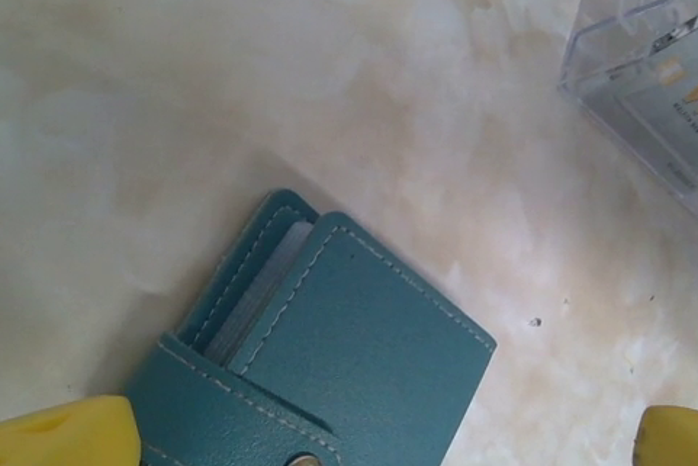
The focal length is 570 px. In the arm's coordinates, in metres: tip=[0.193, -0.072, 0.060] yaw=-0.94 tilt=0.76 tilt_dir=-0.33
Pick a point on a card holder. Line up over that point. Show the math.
Card holder: at (349, 378)
Where the gripper would land: (290, 377)
Error right in the picture ≈ 0.015 m
Error up in the picture ≈ -0.002 m
Picture right, in the arm's axes = (cos(yaw), sin(yaw)) = (cos(-0.94), sin(-0.94)) = (0.590, -0.808)
Picture up, in the arm's axes = (-sin(yaw), cos(yaw)) = (0.808, 0.590)
Move = error right × picture right + error up × picture up = 0.015 × (0.590, -0.808) + (-0.002) × (0.808, 0.590) = (0.007, -0.013) m
New position = tip + move = (0.193, -0.072) + (0.007, -0.013) = (0.200, -0.085) m
Distance to move = √(0.007² + (-0.013)²) = 0.015 m
Already lined up (within 0.02 m)? 0.015 < 0.02, so yes
